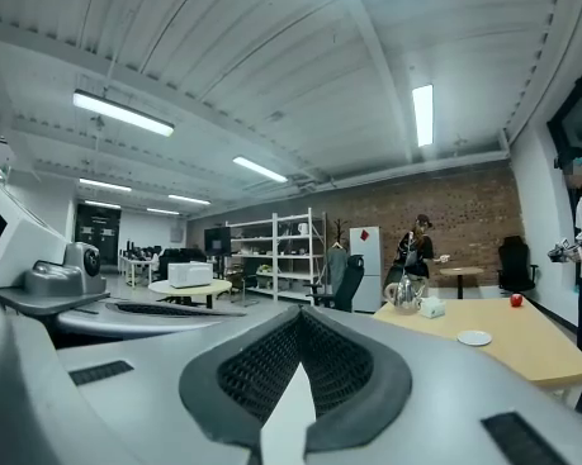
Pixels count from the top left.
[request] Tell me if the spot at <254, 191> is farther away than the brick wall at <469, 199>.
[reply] Yes.
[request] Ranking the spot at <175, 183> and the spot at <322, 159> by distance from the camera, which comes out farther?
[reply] The spot at <175, 183>.
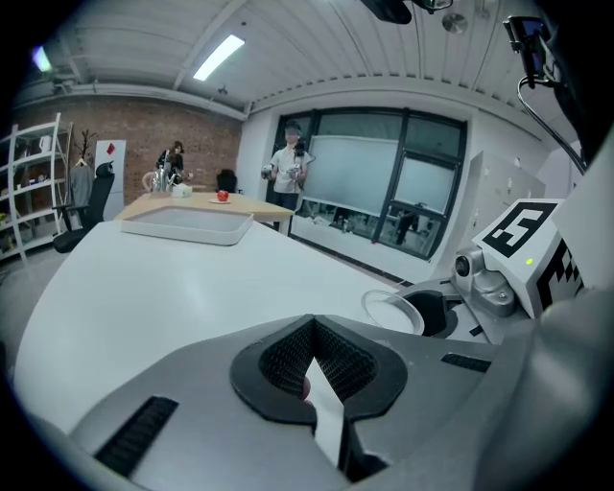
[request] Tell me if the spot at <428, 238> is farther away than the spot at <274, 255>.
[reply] Yes.
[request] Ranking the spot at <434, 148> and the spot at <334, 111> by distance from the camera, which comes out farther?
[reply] The spot at <334, 111>.
